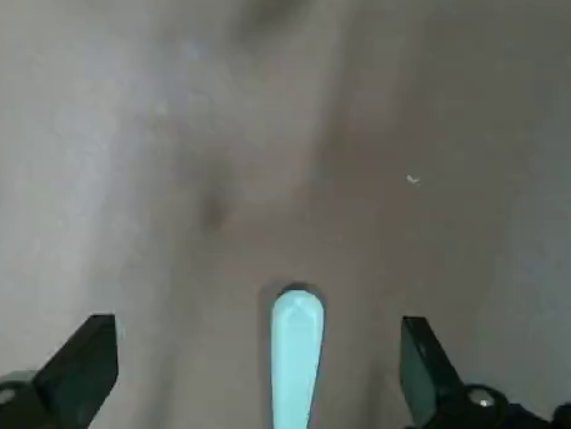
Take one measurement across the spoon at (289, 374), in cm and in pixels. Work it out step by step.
Physical size ≈ 2.0 cm
Edge pixels: (270, 374), (316, 374)
Apparent size = 316 - 270 = 46 px
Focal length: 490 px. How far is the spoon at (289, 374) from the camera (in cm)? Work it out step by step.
Depth = focal length * physical size / apparent size = 490 * 2.0 / 46 = 21.3 cm
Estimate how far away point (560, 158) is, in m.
0.195
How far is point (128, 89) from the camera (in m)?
0.191
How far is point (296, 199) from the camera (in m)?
0.199
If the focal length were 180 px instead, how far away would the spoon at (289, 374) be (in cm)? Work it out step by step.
Depth = focal length * physical size / apparent size = 180 * 2.0 / 46 = 7.8 cm
